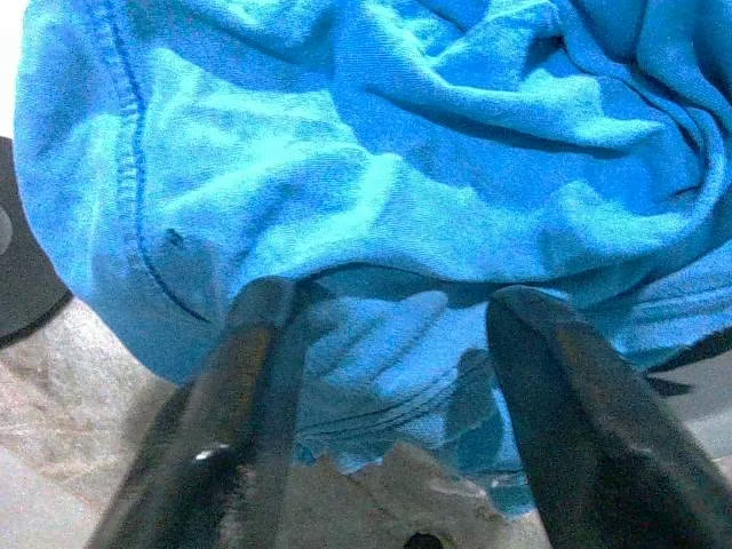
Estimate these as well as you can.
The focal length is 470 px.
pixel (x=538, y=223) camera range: 11.5 centimetres
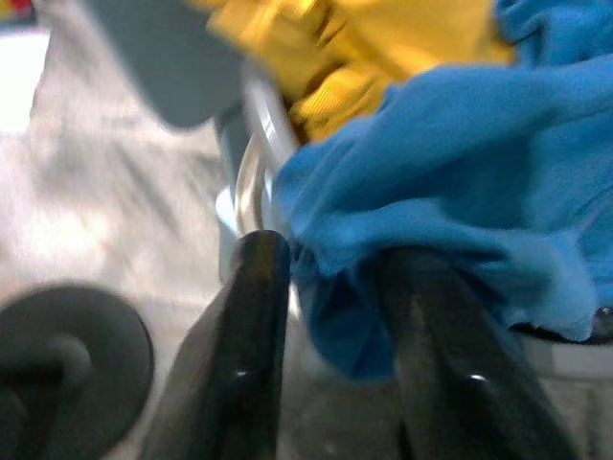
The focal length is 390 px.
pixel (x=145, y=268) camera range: 72.1 centimetres
